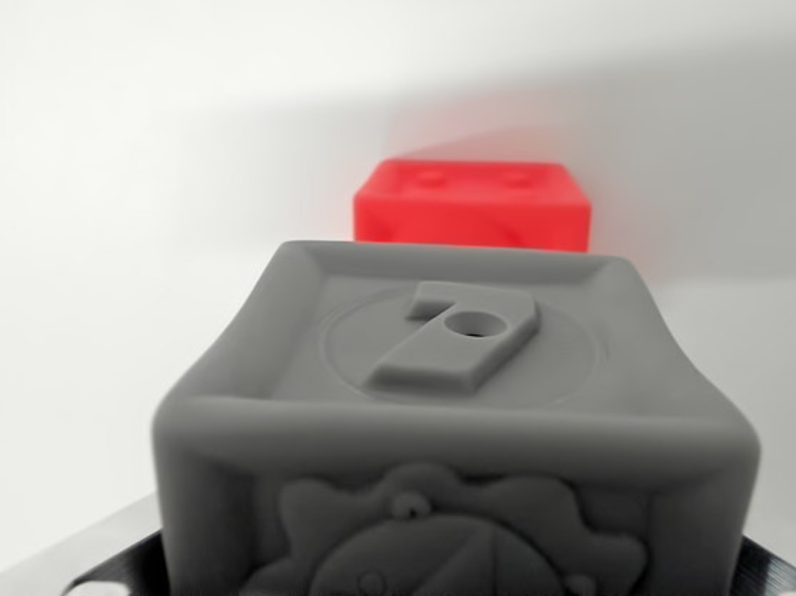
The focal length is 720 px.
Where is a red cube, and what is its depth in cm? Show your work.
Location: (415, 202)
Endpoints: (355, 197), (589, 208)
Span in pixels = √((589 - 355)² + (208 - 197)²) = 234 px
Actual span ≈ 5.3 cm
Depth = focal length · actual span / span in pixels = 720 · 5.3 / 234 = 16.3 cm
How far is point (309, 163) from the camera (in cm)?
21.2
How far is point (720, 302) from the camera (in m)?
0.223
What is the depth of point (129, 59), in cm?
20.4
